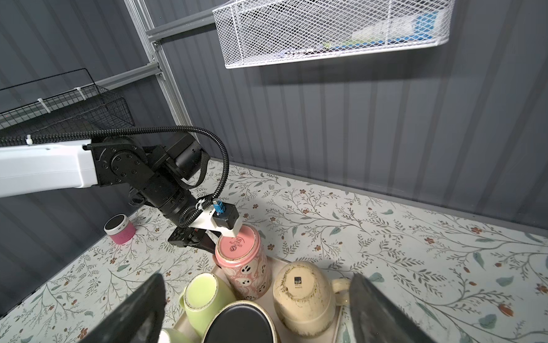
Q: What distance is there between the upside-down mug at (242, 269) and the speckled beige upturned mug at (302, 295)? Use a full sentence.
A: From the upside-down mug at (242, 269) to the speckled beige upturned mug at (302, 295) it is 10.7 cm.
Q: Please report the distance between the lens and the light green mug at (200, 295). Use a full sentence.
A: The light green mug at (200, 295) appears at a camera distance of 33.0 cm.
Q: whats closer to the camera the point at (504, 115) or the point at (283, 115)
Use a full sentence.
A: Measured from the camera, the closer of the point at (504, 115) and the point at (283, 115) is the point at (504, 115).
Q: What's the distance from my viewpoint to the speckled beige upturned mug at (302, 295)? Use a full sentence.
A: The speckled beige upturned mug at (302, 295) has a depth from the camera of 31.5 cm.
